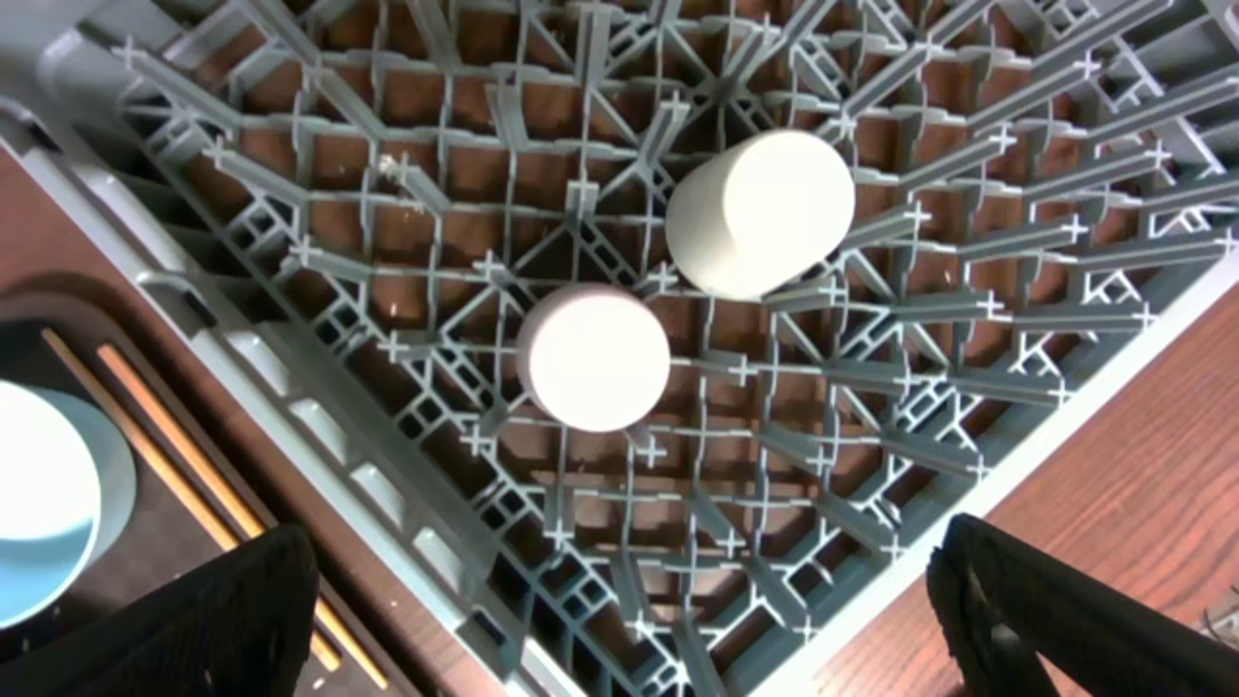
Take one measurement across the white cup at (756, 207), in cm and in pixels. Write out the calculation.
Physical size ~ 6.0 cm
Edges: (725, 151), (795, 274)
Size in pixels = sqrt((795 - 725)**2 + (274 - 151)**2) = 142 px
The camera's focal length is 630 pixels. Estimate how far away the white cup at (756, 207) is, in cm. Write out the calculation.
Depth = focal length * physical size / size in pixels = 630 * 6.0 / 142 = 26.6 cm
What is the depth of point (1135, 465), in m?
0.386
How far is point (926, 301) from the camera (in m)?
0.342
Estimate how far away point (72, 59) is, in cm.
29.1
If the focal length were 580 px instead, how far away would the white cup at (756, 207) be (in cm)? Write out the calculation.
Depth = focal length * physical size / size in pixels = 580 * 6.0 / 142 = 24.5 cm
